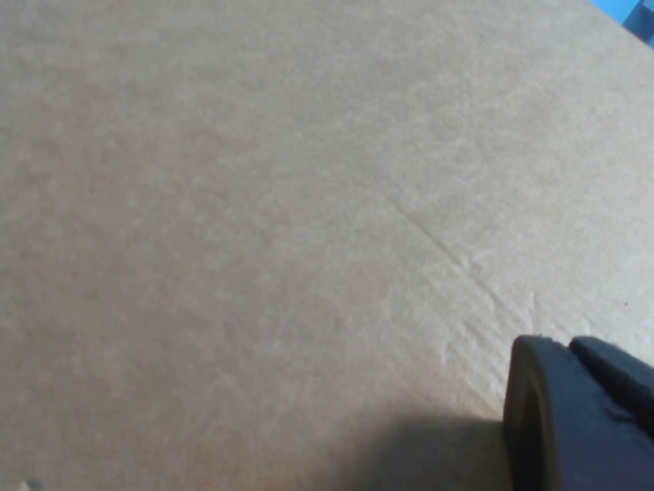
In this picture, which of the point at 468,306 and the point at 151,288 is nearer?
the point at 151,288

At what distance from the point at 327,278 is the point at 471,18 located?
0.428 ft

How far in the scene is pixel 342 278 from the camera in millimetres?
128

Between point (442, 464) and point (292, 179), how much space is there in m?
0.068

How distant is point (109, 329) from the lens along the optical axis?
4.15 inches

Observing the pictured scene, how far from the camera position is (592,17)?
0.243 meters

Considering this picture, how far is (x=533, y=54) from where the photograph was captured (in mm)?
210

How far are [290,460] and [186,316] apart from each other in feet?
0.102

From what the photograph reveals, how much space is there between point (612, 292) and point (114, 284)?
11.5cm

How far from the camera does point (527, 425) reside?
10.4cm

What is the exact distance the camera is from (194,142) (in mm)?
138

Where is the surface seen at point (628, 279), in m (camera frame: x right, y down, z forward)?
(0.077, 0.007, 0.157)

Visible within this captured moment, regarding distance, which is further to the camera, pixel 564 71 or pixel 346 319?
pixel 564 71

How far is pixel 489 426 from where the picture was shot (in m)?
0.118

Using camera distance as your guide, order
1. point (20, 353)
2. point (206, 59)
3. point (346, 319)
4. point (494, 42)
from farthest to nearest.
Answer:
1. point (494, 42)
2. point (206, 59)
3. point (346, 319)
4. point (20, 353)

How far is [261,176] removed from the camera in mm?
138

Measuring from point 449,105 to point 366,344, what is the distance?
87mm

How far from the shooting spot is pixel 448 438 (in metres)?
0.114

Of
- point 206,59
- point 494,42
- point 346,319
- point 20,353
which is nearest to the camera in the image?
point 20,353

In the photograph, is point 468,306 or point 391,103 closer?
point 468,306

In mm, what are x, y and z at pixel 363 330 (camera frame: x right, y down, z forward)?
(8, 15, 122)

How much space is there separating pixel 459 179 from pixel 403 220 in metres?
0.025

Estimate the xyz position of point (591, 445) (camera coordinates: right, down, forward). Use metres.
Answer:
(0.035, 0.025, 0.080)
